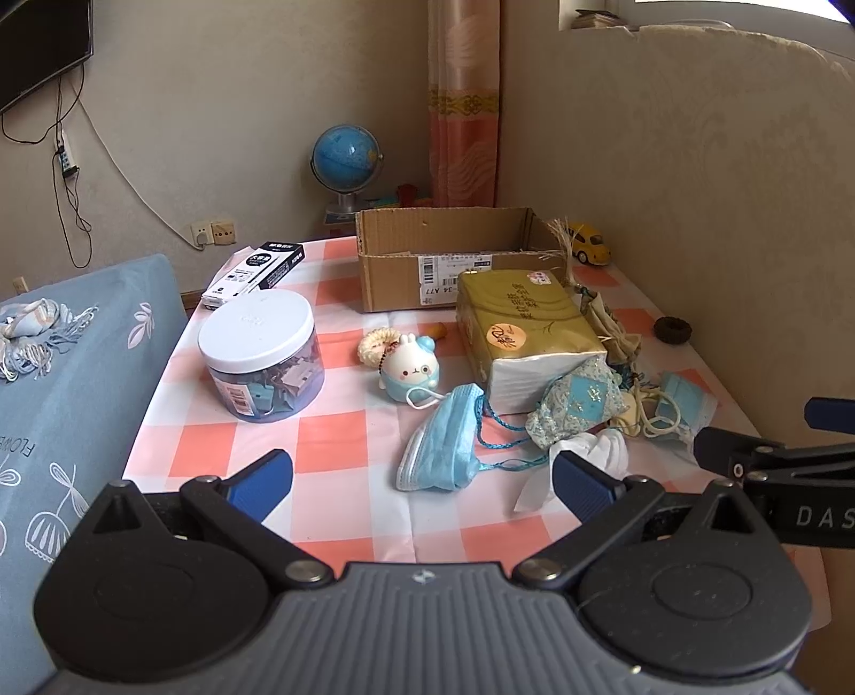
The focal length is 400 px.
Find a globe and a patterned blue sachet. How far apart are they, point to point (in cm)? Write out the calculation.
Globe: at (346, 161), depth ~ 103.3 cm
Patterned blue sachet: at (576, 402), depth ~ 27.1 cm
Difference across the image ~ 68.8 cm
Depth difference = 103.3 - 27.1 = 76.2 cm
Straight-line distance = sqrt(difference across the image**2 + depth difference**2) = sqrt(68.8**2 + 76.2**2) = 102.7 cm
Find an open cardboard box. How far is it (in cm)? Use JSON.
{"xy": [449, 262], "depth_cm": 38.9}
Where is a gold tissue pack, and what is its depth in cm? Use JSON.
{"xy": [520, 332], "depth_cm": 29.6}
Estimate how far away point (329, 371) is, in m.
0.36
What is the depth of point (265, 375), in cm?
28.1
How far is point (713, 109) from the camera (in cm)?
27.3
